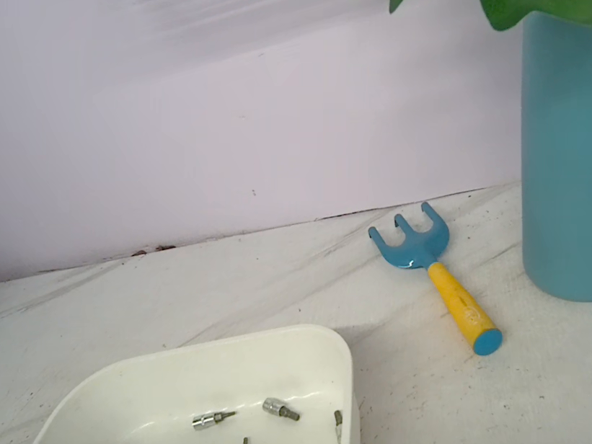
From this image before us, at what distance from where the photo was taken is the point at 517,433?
301mm

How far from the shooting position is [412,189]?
560 mm

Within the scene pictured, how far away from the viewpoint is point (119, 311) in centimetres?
61.4

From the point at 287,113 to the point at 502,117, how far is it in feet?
0.750

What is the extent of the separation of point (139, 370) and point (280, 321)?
0.138m

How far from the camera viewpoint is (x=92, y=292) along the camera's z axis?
0.676m

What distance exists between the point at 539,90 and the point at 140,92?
430 mm

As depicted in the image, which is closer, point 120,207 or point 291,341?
point 291,341

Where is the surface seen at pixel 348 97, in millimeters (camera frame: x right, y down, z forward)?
(59, -120, 523)

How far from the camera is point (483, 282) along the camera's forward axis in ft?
1.398

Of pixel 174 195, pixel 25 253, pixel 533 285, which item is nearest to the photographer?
pixel 533 285

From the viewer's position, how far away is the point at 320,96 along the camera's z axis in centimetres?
53.1

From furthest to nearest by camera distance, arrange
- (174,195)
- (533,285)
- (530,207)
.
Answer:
1. (174,195)
2. (533,285)
3. (530,207)

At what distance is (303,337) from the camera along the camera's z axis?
370mm

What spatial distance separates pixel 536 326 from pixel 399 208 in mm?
238

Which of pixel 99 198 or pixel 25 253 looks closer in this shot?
pixel 99 198

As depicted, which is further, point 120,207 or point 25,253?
point 25,253

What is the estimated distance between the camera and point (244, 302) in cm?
53.5

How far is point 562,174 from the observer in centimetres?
32.0

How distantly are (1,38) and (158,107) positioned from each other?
0.174m

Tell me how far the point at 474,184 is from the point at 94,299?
495 mm

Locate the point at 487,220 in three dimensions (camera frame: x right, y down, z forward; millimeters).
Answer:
(203, -2, 492)

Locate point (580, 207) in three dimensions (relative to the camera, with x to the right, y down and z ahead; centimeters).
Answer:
(20.2, -1.0, 32.3)
